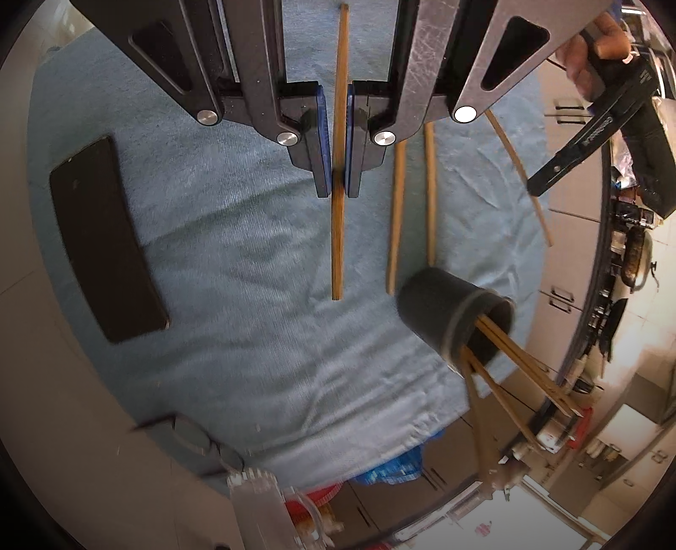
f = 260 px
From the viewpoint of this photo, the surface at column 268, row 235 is 19.8 cm away.
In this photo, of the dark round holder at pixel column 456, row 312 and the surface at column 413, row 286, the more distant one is the surface at column 413, row 286.
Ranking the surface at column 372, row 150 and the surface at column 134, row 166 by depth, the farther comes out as the surface at column 134, row 166.
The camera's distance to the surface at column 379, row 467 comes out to 51.0 cm.
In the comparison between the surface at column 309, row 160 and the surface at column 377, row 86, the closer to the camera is the surface at column 377, row 86.
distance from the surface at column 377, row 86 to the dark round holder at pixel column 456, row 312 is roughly 18.7 cm
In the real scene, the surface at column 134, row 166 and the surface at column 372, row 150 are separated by 17.6 cm, point to point.
